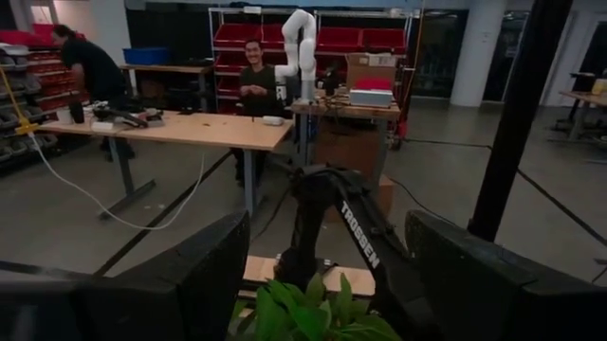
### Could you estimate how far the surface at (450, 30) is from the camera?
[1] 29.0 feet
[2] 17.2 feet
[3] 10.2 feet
2

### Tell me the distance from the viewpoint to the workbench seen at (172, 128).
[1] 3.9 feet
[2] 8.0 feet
2

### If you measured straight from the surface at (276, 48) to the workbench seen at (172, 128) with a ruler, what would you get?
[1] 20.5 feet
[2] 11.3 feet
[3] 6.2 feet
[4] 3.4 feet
3

